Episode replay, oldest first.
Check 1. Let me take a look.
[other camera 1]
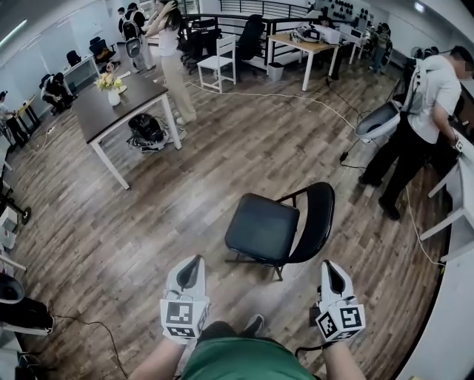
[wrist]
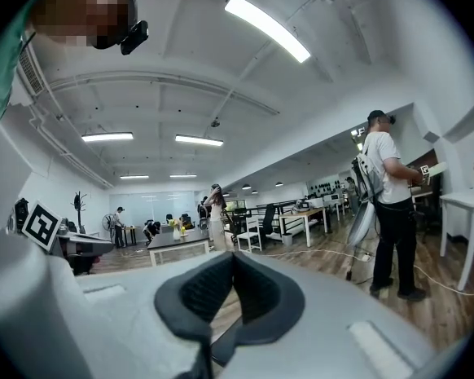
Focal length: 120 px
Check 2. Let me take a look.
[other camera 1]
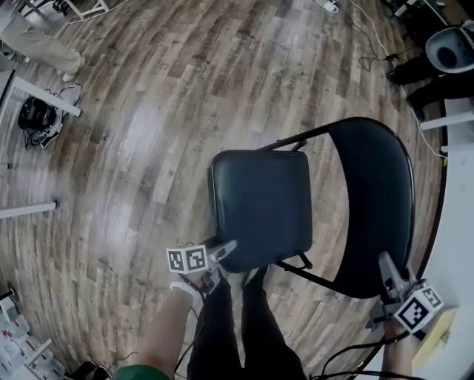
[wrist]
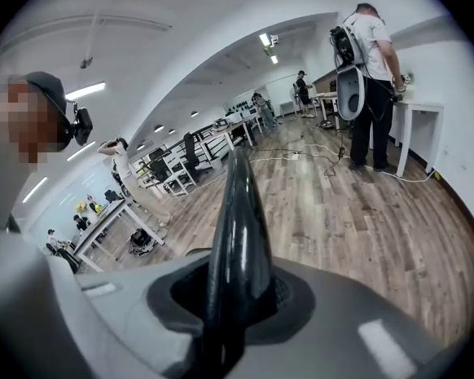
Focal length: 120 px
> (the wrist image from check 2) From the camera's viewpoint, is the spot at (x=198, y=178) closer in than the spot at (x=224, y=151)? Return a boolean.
True
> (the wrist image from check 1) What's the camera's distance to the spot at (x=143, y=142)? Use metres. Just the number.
3.51
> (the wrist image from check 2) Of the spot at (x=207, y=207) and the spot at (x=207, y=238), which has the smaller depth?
spot at (x=207, y=238)
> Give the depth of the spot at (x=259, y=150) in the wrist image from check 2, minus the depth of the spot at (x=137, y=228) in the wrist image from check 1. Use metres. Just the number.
-1.57
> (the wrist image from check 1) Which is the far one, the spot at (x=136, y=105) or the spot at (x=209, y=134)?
spot at (x=209, y=134)
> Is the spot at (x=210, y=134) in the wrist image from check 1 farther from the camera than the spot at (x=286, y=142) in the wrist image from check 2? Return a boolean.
True
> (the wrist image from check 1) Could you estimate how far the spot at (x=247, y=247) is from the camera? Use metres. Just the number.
3.10
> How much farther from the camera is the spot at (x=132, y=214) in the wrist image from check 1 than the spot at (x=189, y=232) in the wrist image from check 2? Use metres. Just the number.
3.13
